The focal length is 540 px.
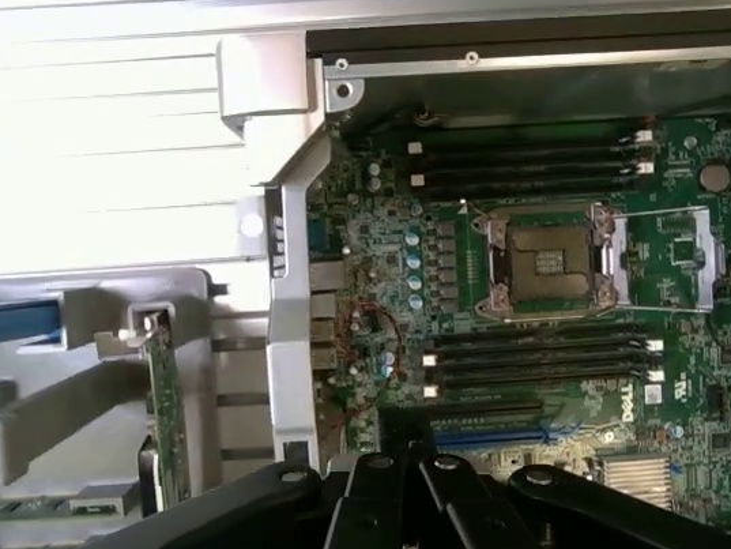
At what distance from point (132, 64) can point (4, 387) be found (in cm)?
23.9

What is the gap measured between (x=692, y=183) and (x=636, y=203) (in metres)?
0.040

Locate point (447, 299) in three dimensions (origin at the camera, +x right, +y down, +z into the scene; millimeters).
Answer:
(55, 16, 360)

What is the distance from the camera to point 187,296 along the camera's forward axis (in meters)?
0.363

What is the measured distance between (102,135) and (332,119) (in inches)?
9.07

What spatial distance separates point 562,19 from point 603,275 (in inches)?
8.04

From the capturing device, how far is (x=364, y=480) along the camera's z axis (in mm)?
103

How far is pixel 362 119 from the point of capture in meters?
0.303

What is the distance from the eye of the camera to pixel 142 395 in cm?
36.8

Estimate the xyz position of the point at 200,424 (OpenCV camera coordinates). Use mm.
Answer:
(-117, 106, 377)

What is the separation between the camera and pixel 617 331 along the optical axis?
0.363m

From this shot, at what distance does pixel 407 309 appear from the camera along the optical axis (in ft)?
1.192

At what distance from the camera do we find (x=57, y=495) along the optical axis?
1.206 feet

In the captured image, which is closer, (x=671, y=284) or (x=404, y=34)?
(x=404, y=34)

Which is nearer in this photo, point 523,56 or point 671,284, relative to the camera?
point 523,56

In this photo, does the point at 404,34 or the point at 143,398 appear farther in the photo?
the point at 143,398

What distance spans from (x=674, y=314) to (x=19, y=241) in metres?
0.459

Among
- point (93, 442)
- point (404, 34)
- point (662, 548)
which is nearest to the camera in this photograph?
point (662, 548)

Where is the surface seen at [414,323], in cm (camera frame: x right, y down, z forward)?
(3.3, 3.3, 36.3)

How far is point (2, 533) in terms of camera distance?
36.7cm

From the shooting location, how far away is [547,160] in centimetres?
35.7

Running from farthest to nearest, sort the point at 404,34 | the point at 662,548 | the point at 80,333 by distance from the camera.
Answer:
1. the point at 80,333
2. the point at 404,34
3. the point at 662,548

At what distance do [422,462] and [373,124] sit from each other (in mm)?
243
